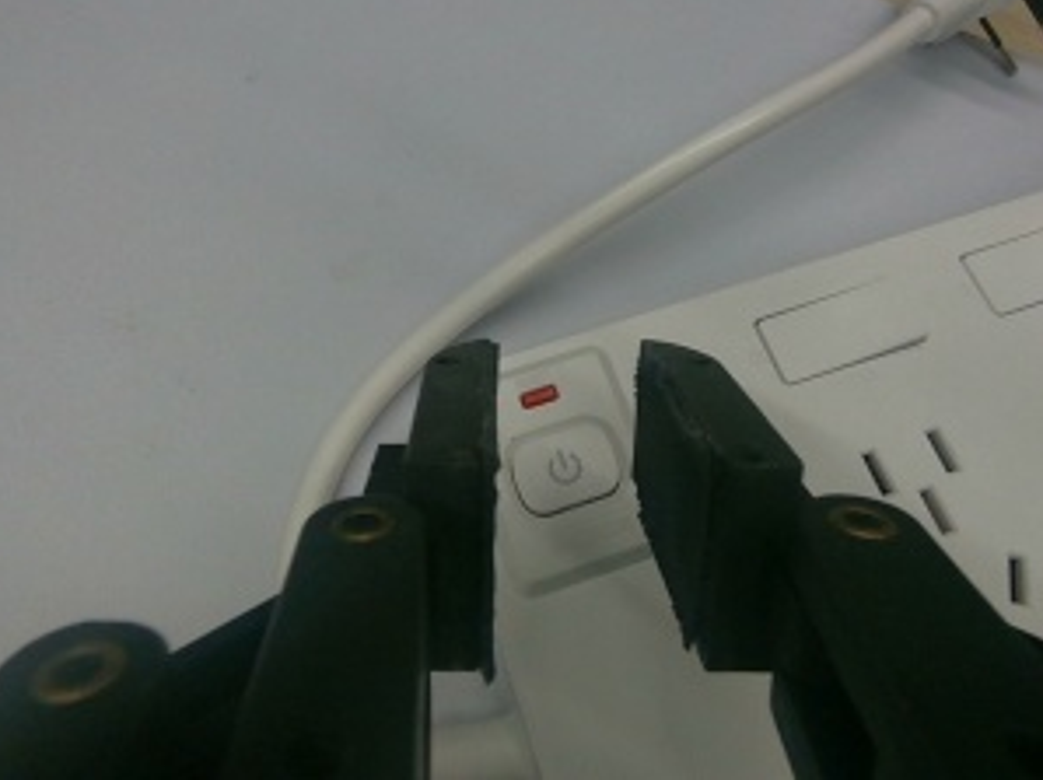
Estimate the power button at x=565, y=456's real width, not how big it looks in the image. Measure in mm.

19 millimeters

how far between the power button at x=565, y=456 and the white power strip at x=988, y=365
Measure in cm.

7.9 centimeters

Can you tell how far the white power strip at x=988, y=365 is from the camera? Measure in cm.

13.7 centimeters

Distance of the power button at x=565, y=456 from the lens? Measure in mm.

131 millimeters

